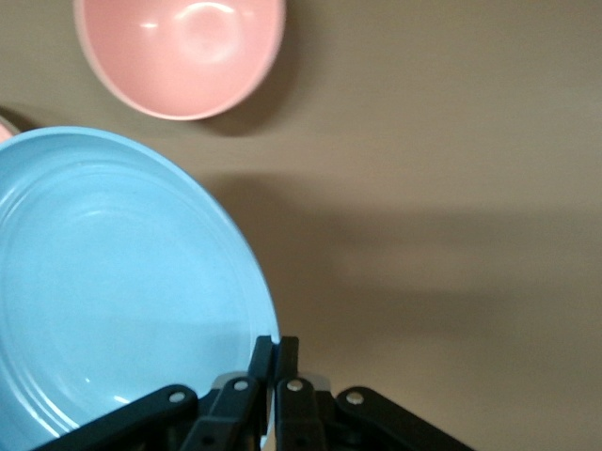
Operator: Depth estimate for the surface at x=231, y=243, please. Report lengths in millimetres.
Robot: 161 millimetres.
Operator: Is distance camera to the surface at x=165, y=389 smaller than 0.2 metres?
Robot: Yes.
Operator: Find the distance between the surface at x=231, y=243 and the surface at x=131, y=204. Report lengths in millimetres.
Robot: 52 millimetres.
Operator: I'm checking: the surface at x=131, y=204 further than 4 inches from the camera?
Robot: Yes.
